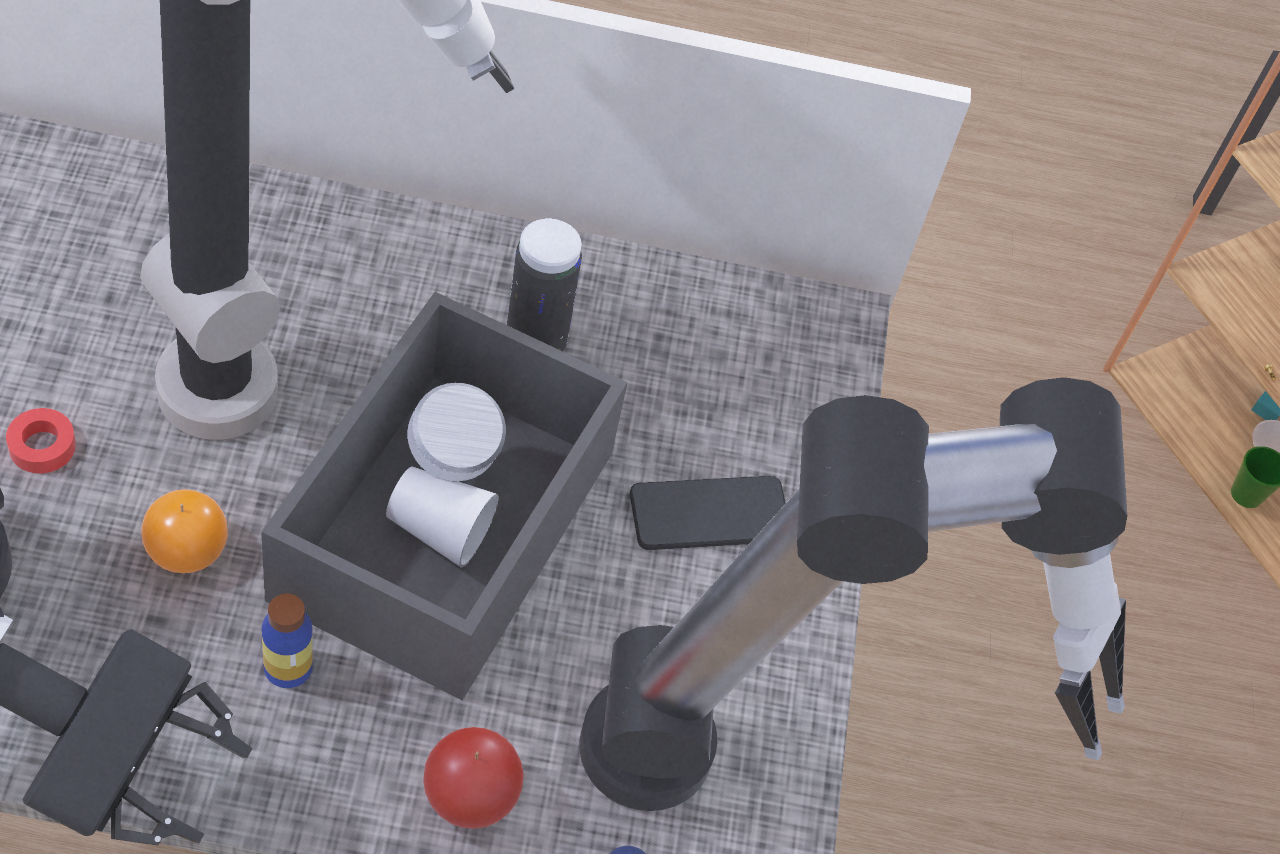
Q1. Need depth of the spot at column 377, row 536 from the camera.
A) 1.79 m
B) 0.85 m
A1. A) 1.79 m

Q2. Need depth of the jar near column 545, row 281 from the camera.
A) 3.12 m
B) 1.82 m
A2. B) 1.82 m

Q3. Need depth of the phone near column 704, row 511 from the camera.
A) 3.09 m
B) 1.10 m
C) 0.66 m
D) 1.85 m
A3. D) 1.85 m

Q4. Need depth of the spot at column 1218, row 511 from the camera.
A) 2.86 m
B) 5.63 m
A4. A) 2.86 m

Q5. Need depth of the can near column 456, row 432 from the camera.
A) 1.00 m
B) 1.74 m
A5. B) 1.74 m

Q6. Need depth of the spot at column 693, row 66 from the camera.
A) 1.85 m
B) 1.22 m
A6. A) 1.85 m

